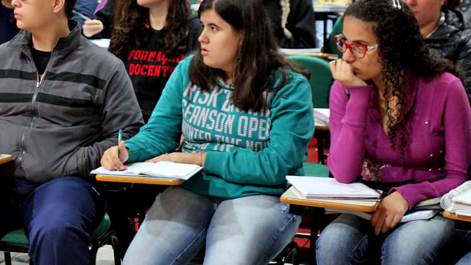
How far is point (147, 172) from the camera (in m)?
2.439
